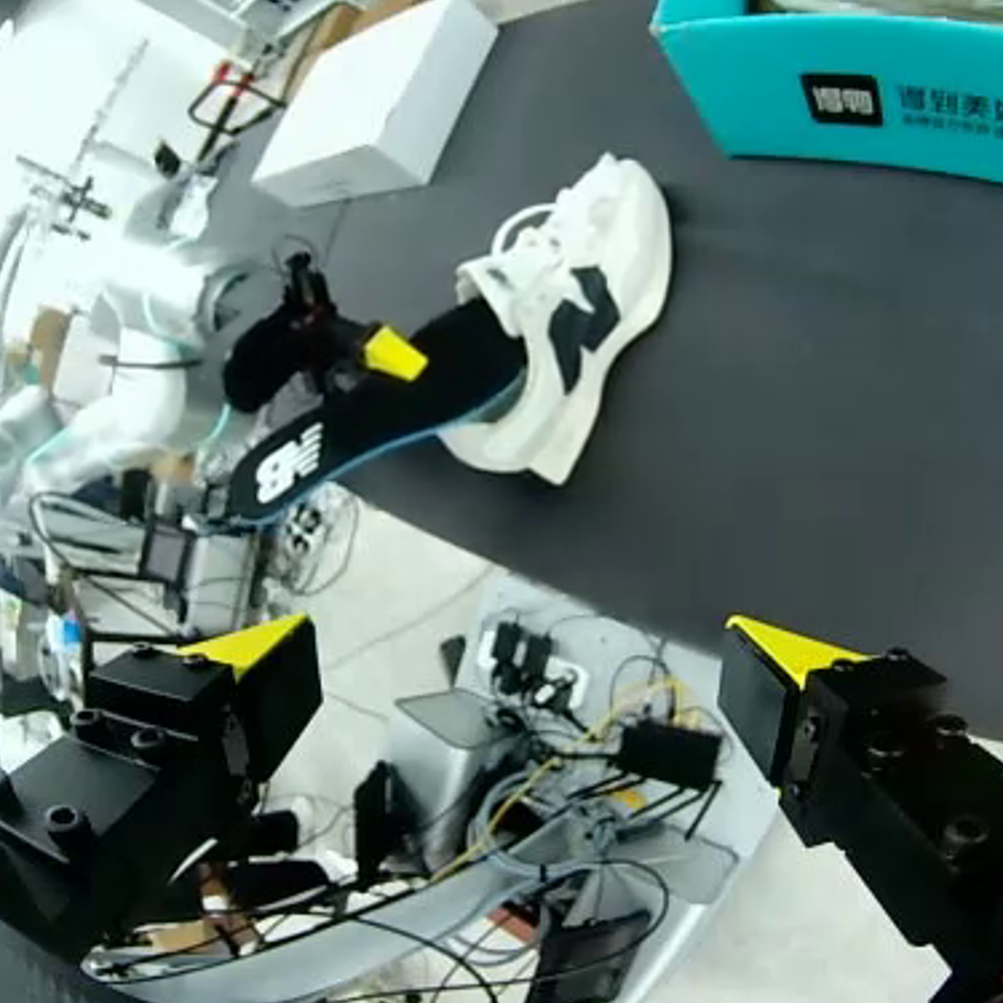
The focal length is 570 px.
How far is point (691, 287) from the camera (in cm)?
43.9
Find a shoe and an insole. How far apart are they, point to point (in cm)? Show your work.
Shoe: at (576, 271), depth ≈ 42.0 cm
Insole: at (474, 373), depth ≈ 39.0 cm
Offset in the image plane ≈ 11.0 cm
Depth offset = 42.0 - 39.0 = 3.0 cm
Straight-line distance = √(offset in the image plane² + depth offset²) = √(11.0² + 3.0²) = 11.4 cm
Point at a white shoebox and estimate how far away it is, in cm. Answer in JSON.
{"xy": [367, 124], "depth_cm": 63.0}
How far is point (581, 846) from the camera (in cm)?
93.9
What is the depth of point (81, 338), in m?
3.351
